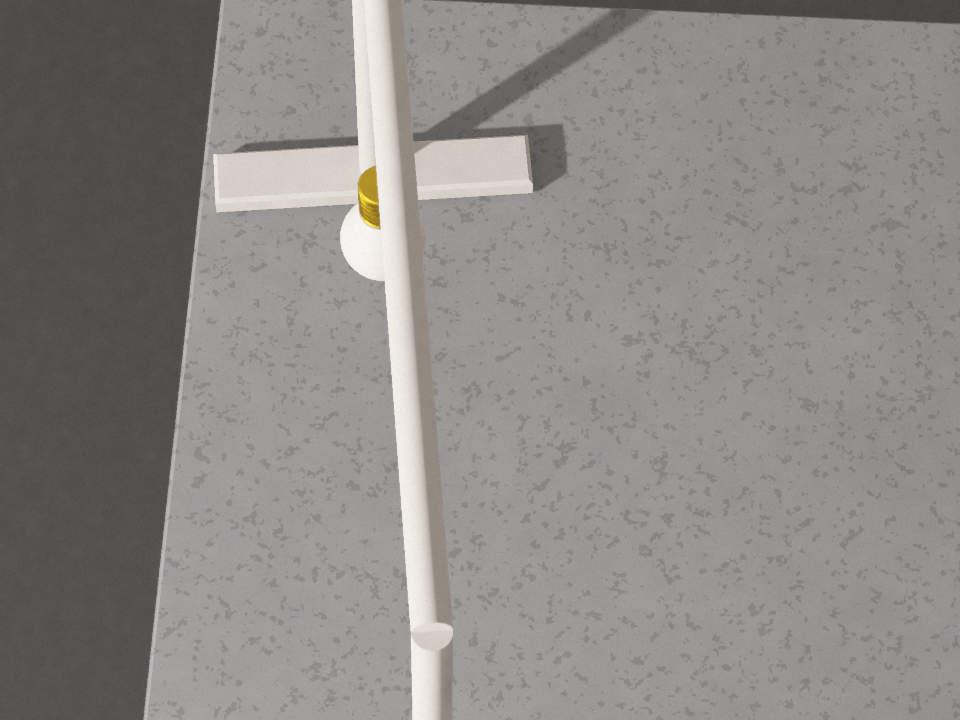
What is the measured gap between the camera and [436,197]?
1.510 metres

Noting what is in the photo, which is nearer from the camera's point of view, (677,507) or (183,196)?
(677,507)

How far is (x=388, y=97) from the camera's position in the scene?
1.032m

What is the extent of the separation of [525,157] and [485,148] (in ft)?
0.069

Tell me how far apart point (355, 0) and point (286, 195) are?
15.6 centimetres

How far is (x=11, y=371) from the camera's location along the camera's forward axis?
2.529m

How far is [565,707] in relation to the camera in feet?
4.535

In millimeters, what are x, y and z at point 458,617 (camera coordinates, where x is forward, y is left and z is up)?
(1403, 10, -121)

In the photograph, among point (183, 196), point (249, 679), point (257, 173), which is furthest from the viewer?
point (183, 196)

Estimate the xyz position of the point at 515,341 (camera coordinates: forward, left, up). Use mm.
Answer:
(1475, -18, 9)

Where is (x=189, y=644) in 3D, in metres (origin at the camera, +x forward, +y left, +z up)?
(1.395, 0.136, -0.133)

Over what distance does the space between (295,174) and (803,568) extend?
0.325m

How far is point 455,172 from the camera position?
4.946 ft

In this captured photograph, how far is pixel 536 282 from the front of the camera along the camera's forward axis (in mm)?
1491

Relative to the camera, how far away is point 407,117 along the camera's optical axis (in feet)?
3.382

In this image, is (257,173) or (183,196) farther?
(183,196)

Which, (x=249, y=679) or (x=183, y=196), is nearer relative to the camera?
(x=249, y=679)

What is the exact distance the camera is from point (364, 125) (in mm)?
1464

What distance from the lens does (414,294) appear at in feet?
3.264

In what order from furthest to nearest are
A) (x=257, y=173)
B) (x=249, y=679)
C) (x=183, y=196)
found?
1. (x=183, y=196)
2. (x=257, y=173)
3. (x=249, y=679)

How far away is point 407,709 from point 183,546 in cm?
13.5

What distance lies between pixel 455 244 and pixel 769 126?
17.7cm

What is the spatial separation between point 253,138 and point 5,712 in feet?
3.197
